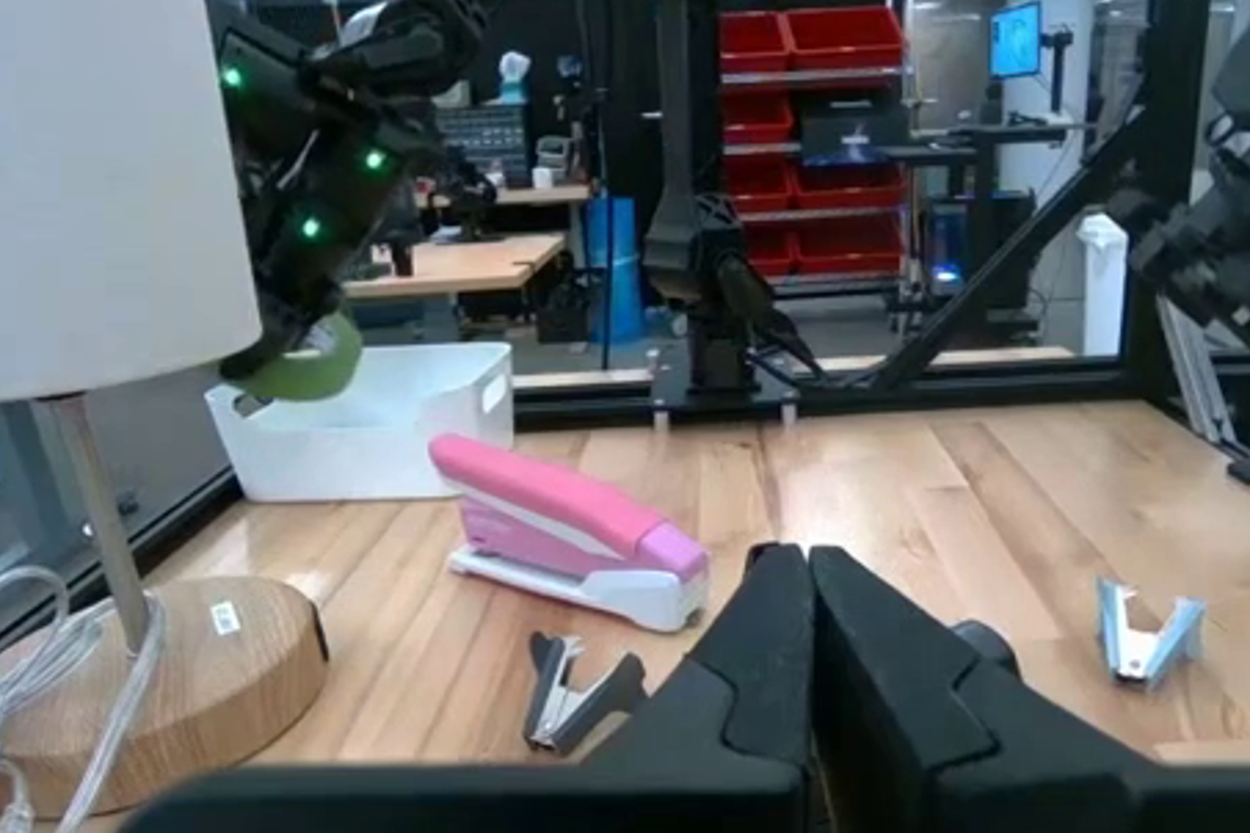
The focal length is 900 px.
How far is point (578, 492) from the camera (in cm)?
47.1
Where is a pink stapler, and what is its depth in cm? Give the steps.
Location: (567, 539)
Opposite edges: (545, 594), (581, 475)
Apparent size = sqrt((581 - 545)^2 + (594 - 475)^2) = 124 px
Real size: about 6.7 cm
Distance from the camera = focal length * real size / apparent size = 900 * 6.7 / 124 = 48.6 cm
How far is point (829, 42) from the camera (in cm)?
476.0
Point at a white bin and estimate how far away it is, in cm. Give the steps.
Location: (332, 448)
Opposite edges: (220, 427), (512, 419)
Apparent size = sqrt((512 - 220)^2 + (427 - 419)^2) = 292 px
Real size: about 19.9 cm
Distance from the camera = focal length * real size / apparent size = 900 * 19.9 / 292 = 61.3 cm
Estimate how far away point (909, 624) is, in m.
0.083
